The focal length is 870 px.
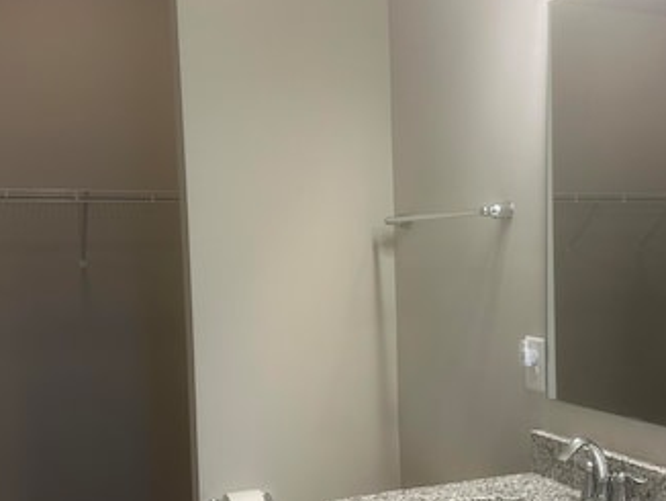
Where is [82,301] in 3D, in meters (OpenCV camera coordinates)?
(-1.05, 0.22, 3.76)

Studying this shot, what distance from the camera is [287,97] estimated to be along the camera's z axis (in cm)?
261

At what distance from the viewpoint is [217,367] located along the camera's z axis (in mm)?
2498

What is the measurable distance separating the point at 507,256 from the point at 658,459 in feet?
2.12

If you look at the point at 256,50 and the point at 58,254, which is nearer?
the point at 256,50

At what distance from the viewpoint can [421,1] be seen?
8.29ft

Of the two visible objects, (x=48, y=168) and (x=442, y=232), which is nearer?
(x=442, y=232)

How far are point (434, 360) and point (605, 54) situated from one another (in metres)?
1.02

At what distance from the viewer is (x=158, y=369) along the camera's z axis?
3.87m

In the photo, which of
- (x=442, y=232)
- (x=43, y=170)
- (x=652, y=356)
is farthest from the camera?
(x=43, y=170)

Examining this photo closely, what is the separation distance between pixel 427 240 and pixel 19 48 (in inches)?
81.9

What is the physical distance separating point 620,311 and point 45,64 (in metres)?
2.76

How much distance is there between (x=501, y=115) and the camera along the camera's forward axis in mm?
2154

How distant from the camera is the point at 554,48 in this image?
1963 mm

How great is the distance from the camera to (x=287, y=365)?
2.59 metres

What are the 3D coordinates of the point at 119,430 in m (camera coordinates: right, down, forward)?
(-0.92, 0.78, 3.80)

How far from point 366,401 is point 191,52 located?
114 cm

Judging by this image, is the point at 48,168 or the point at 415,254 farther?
the point at 48,168

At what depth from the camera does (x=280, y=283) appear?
2583 millimetres

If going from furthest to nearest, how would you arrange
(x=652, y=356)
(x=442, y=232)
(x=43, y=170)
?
1. (x=43, y=170)
2. (x=442, y=232)
3. (x=652, y=356)

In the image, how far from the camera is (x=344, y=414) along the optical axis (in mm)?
2658

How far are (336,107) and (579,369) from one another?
1166mm

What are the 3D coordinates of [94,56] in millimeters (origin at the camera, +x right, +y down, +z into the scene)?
(-982, -797, 3791)
